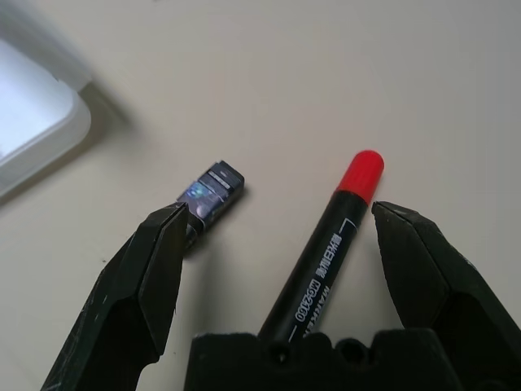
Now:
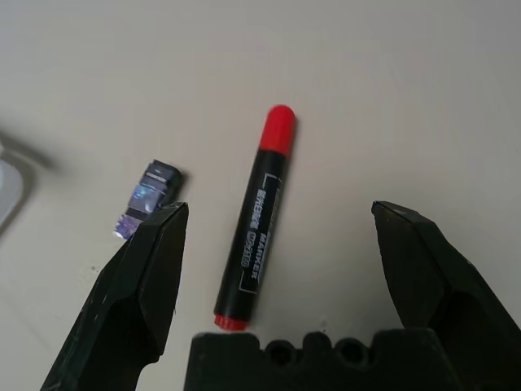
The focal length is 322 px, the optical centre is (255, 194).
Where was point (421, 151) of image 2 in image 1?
[507, 249]
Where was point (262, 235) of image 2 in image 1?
[326, 287]
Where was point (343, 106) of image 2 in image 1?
[433, 174]
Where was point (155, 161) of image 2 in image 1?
[222, 162]
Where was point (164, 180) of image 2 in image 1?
[228, 186]
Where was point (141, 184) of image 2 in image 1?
[199, 182]
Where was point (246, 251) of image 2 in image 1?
[304, 301]
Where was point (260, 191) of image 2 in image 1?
[335, 235]
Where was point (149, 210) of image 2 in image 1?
[200, 214]
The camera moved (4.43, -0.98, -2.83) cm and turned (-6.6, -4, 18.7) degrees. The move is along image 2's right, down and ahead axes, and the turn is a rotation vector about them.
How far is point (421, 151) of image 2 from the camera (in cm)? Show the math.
In image 1: (507, 249)
Lens distortion: small
Without the rotation = (507, 249) rotated by (6.6, 4, -18.7) degrees = (544, 122)
Parallax in x = 544 − 421 = 123 px
Pixels from centre = 544 − 255 = 289 px
Depth = (focal length × move right − pixels from centre × move ahead) / parallax = (322 × 4.43 − 289 × (-2.83)) / 123 = (1426.46 − (-817.87)) / 123 = 2244.33 / 123 = 18.2 cm
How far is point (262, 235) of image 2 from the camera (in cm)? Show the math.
In image 1: (326, 287)
Lens distortion: small
Without the rotation = (326, 287) rotated by (6.6, 4, -18.7) degrees = (368, 219)
Parallax in x = 368 − 262 = 106 px
Pixels from centre = 368 − 255 = 113 px
Depth = (focal length × move right − pixels from centre × move ahead) / parallax = (322 × 4.43 − 113 × (-2.83)) / 106 = (1426.46 − (-319.79)) / 106 = 1746.25 / 106 = 16.5 cm
